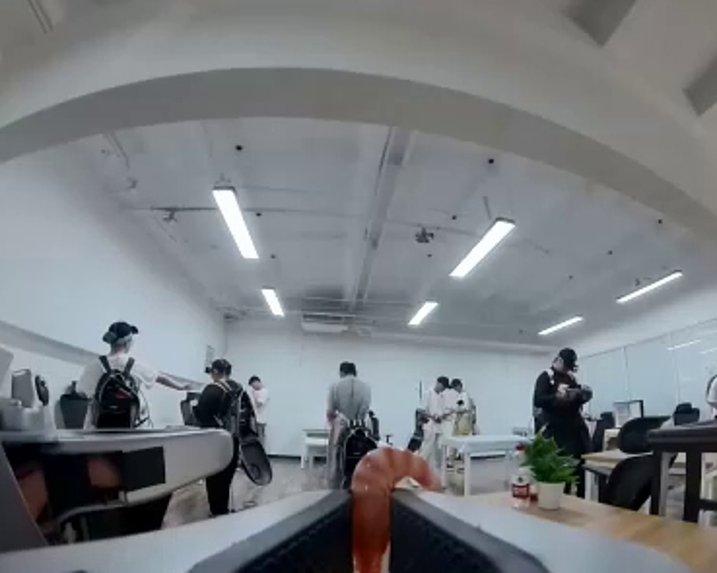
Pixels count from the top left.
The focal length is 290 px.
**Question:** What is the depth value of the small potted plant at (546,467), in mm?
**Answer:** 764 mm

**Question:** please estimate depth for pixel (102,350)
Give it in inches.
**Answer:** 102.2 in

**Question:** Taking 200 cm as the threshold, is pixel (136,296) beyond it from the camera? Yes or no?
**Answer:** yes

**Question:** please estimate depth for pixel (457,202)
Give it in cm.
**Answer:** 364.6 cm

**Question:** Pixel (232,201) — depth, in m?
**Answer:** 2.551 m

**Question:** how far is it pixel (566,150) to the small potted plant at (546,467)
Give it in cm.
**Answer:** 127.5 cm

